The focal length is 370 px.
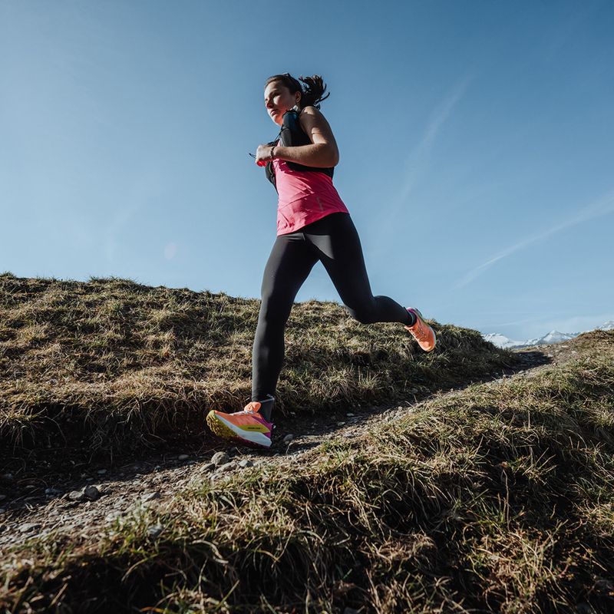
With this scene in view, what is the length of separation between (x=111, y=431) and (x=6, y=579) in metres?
2.11

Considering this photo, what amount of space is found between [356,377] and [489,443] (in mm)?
2767

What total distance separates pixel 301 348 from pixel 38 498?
410 cm

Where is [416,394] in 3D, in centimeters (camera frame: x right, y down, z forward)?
(156, 125, 532)

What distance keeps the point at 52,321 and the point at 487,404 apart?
733cm

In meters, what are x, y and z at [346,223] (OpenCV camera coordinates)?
(0.37, -0.78, 3.50)

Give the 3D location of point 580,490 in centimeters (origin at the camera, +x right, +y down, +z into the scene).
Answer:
(176, 118, 240)

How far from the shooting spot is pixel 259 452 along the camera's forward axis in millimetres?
3086

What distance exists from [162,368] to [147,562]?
12.6ft

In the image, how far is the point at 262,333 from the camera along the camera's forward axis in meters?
3.39

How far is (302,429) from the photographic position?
3.92 meters

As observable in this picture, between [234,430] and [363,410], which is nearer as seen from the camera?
[234,430]

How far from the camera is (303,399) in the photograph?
4.40 meters

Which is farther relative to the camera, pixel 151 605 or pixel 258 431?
pixel 258 431

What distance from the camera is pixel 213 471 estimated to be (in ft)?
8.47

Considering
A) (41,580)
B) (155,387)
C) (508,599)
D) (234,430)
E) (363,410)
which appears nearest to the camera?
(41,580)

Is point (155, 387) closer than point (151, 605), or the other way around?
point (151, 605)

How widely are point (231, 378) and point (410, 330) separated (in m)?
2.43

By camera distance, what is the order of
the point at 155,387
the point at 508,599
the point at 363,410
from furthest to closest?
the point at 363,410, the point at 155,387, the point at 508,599

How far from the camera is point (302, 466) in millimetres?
2268

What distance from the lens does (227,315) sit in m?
8.28

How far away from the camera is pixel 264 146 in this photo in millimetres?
3723

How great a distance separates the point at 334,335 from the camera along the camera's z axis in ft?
24.8
